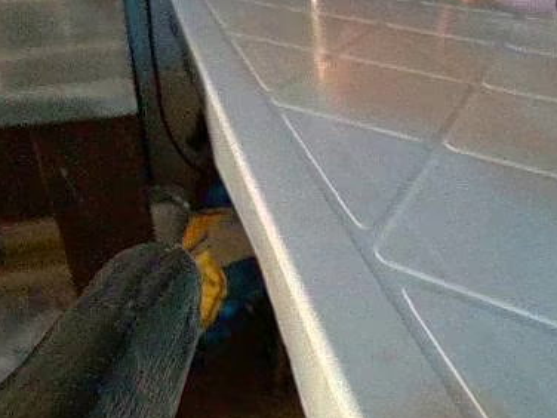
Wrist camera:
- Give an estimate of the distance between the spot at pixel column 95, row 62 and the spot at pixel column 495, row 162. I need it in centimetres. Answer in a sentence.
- Measured in 3D, the distance from the spot at pixel column 95, row 62 to the spot at pixel column 495, row 162 is 26.4cm.
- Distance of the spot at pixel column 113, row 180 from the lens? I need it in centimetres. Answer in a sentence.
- The depth of the spot at pixel column 113, row 180 is 40.5cm.
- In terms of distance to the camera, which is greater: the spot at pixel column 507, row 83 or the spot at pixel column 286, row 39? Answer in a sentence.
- Measured from the camera, the farther of the spot at pixel column 507, row 83 and the spot at pixel column 286, row 39 is the spot at pixel column 286, row 39.
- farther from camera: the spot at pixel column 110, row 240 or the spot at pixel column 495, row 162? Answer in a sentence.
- Of the two, the spot at pixel column 110, row 240 and the spot at pixel column 495, row 162, the farther is the spot at pixel column 110, row 240.
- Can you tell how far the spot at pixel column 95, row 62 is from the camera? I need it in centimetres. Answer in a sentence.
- Seen from the camera, the spot at pixel column 95, row 62 lies at a depth of 40.4cm.
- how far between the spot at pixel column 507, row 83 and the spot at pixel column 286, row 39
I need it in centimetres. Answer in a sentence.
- The distance of the spot at pixel column 507, row 83 from the spot at pixel column 286, row 39 is about 17.3cm.
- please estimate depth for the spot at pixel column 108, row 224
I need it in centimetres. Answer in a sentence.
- From the look of it, the spot at pixel column 108, row 224 is 42.4cm from the camera.
